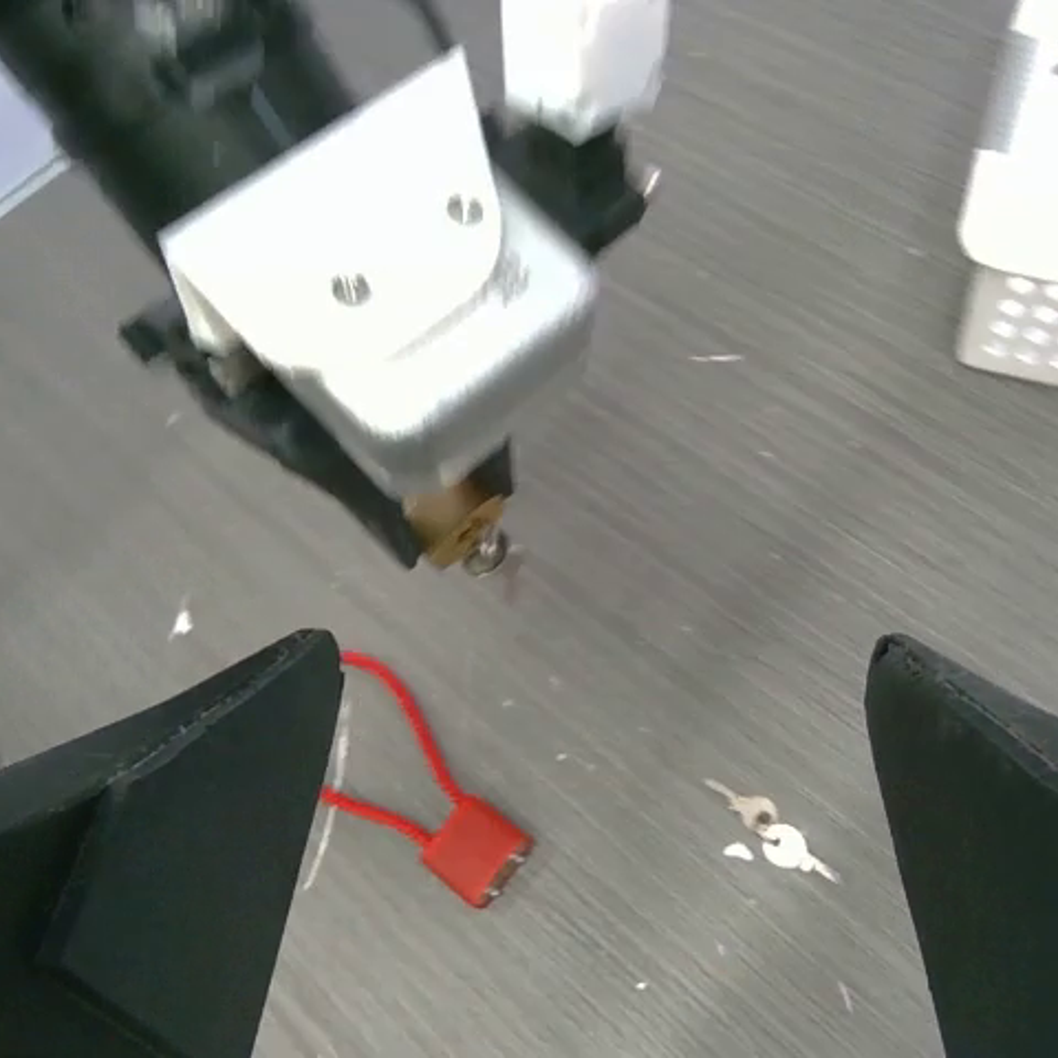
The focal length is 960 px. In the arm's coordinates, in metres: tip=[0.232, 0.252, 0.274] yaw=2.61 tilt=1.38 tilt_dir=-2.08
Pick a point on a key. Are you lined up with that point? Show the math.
Key: at (752, 810)
Where the gripper would land if lowered vertically: (683, 899)
Gap right in the picture ≈ 0.029 m
Gap up in the picture ≈ 0.033 m
Picture right, in the arm's axes = (cos(yaw), sin(yaw)) = (cos(2.61), sin(2.61)) = (-0.862, 0.507)
Picture up, in the arm's axes = (-sin(yaw), cos(yaw)) = (-0.507, -0.862)
Move = gap right · picture right + gap up · picture up = 0.029 · (-0.862, 0.507) + 0.033 · (-0.507, -0.862) = (-0.042, -0.014) m
Goal = tip + move = (0.232, 0.252) + (-0.042, -0.014) = (0.190, 0.238) m
Length of the move = √((-0.042)² + (-0.014)²) = 0.044 m
Lined up (within 0.02 m)? 0.044 ≥ 0.02, so no
